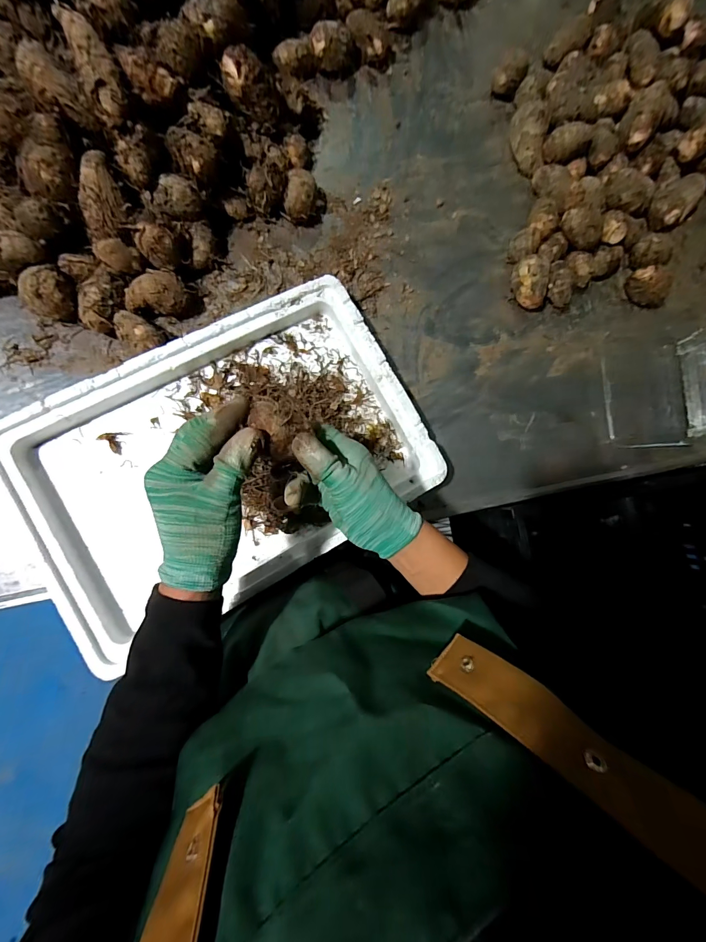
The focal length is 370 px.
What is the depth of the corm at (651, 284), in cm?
54.7
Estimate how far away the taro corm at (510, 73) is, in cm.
55.7
